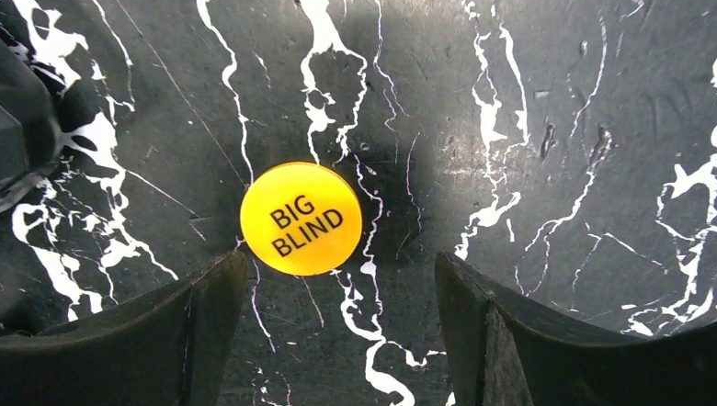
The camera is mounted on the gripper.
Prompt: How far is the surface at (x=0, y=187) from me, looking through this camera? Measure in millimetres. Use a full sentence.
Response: The range from the camera to the surface at (x=0, y=187) is 125 millimetres.

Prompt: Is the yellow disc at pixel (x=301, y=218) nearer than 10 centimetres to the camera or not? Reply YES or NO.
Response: NO.

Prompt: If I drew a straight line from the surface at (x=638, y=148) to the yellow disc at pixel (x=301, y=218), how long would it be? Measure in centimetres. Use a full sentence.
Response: The direct distance between the surface at (x=638, y=148) and the yellow disc at pixel (x=301, y=218) works out to 13.7 centimetres.

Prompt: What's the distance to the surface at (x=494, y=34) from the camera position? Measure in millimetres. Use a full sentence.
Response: The depth of the surface at (x=494, y=34) is 141 millimetres.

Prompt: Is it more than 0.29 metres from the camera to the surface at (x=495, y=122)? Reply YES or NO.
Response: NO.

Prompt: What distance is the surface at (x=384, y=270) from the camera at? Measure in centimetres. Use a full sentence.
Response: Relative to the camera, the surface at (x=384, y=270) sits at a depth of 17.9 centimetres.

